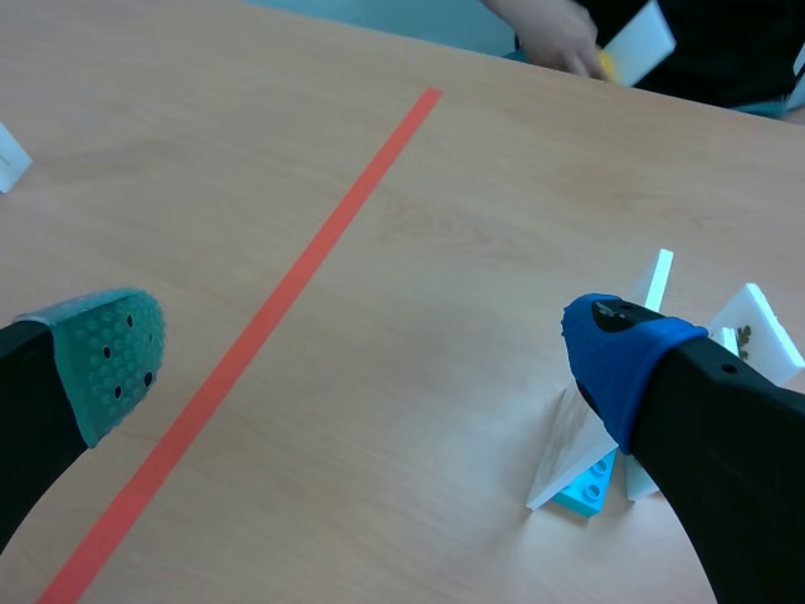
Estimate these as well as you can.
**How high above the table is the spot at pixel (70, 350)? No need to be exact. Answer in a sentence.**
The spot at pixel (70, 350) is 24 cm above the table.

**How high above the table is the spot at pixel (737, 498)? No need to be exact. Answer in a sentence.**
Measured up from the table, the spot at pixel (737, 498) is at 25 cm.

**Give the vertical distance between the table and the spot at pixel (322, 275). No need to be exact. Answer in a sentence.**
The spot at pixel (322, 275) is 0 cm above the table.

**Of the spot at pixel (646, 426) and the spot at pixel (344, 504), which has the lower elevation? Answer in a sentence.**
The one that's lower is the spot at pixel (344, 504).

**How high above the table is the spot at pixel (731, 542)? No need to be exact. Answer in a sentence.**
Measured up from the table, the spot at pixel (731, 542) is at 24 cm.

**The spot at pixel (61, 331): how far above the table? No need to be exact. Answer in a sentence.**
The spot at pixel (61, 331) is 25 cm above the table.

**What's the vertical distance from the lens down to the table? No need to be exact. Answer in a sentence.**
The lens's height over the table is 32 cm.

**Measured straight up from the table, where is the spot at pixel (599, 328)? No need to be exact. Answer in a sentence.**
The spot at pixel (599, 328) is 24 cm above the table.

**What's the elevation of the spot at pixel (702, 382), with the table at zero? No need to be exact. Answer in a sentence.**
Measured up from the table, the spot at pixel (702, 382) is at 25 cm.

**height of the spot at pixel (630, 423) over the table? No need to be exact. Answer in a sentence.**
Measured up from the table, the spot at pixel (630, 423) is at 23 cm.

